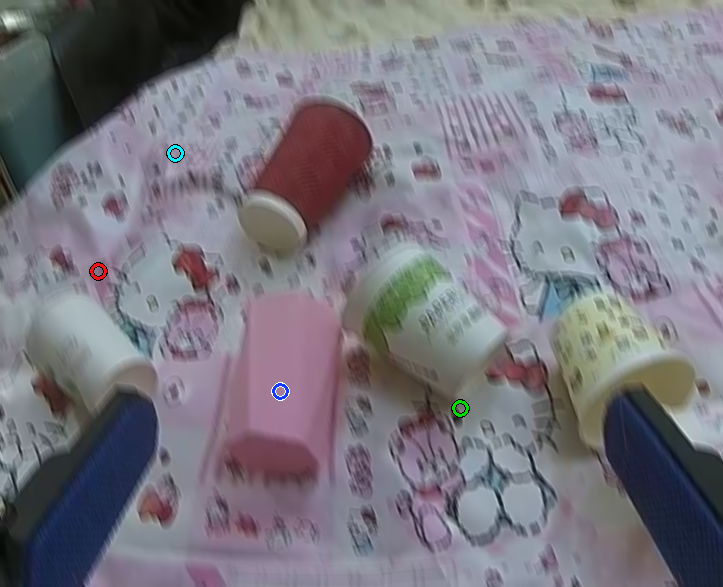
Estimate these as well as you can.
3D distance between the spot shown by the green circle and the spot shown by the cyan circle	439 mm
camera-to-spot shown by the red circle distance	446 mm
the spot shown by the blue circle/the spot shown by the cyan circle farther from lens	the spot shown by the cyan circle
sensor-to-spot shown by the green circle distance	320 mm
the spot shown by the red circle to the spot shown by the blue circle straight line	256 mm
